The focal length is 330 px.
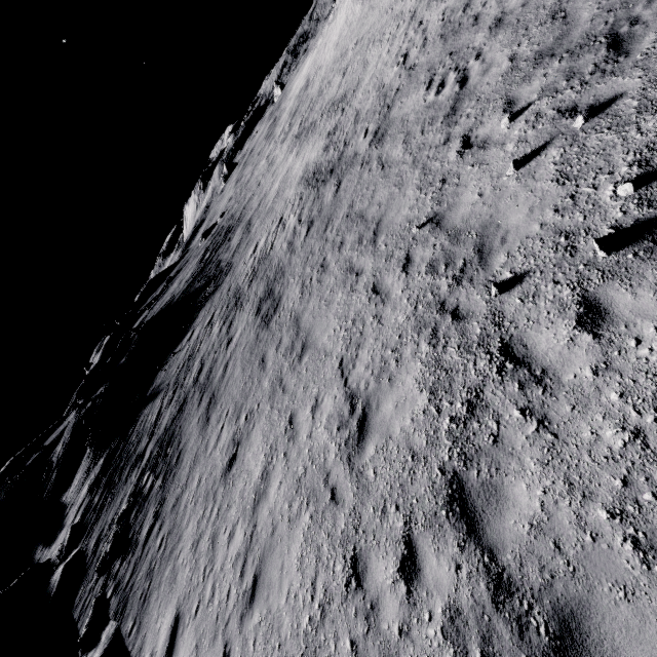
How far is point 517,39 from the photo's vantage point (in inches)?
324

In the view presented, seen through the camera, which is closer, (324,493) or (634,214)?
(634,214)

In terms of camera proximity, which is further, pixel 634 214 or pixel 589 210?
pixel 589 210

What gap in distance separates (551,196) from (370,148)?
9.62m

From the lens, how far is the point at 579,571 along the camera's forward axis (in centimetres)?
326

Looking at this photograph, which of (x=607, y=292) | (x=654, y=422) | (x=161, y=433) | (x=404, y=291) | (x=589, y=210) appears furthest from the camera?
(x=161, y=433)

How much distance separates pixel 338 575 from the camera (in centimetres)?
543

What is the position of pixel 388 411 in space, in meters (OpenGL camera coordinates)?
(1.13, -1.56, -6.20)

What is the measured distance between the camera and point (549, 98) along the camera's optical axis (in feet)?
21.3

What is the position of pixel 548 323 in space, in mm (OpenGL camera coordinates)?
(3058, 64, -4562)

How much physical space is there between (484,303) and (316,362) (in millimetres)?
4831

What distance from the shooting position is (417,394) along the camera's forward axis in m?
5.83

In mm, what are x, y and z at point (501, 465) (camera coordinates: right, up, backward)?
(2232, -1768, -4238)

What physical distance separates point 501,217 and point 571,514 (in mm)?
4873

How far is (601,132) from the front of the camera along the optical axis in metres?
5.25

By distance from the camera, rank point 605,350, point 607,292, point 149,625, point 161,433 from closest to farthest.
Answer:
point 605,350 → point 607,292 → point 149,625 → point 161,433

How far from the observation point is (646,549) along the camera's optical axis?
9.78ft

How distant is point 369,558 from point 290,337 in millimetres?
7299

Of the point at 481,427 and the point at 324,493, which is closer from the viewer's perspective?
the point at 481,427

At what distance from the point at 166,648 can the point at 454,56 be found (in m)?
19.2

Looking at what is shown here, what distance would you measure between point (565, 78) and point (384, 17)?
21.8m

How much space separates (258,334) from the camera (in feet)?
46.0

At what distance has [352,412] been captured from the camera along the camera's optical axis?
6996 mm
